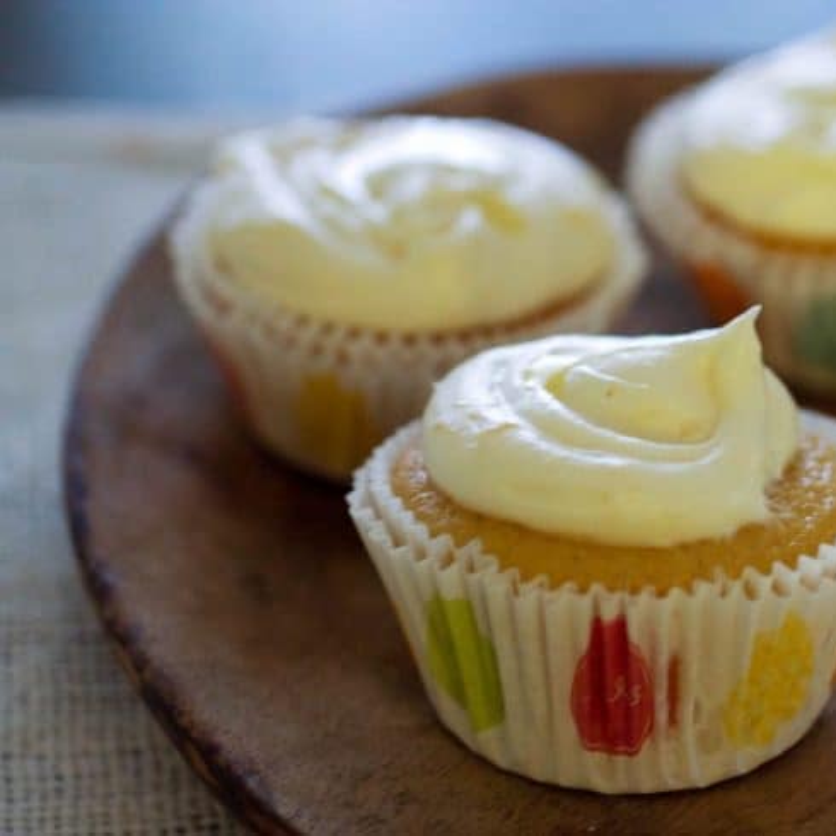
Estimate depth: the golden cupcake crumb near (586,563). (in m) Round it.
0.30 m.
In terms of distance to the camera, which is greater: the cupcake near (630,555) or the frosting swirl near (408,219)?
That's the frosting swirl.
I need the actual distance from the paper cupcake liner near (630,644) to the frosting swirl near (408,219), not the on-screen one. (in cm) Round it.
Around 10 cm.
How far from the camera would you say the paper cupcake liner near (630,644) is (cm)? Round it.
Its depth is about 30 cm.
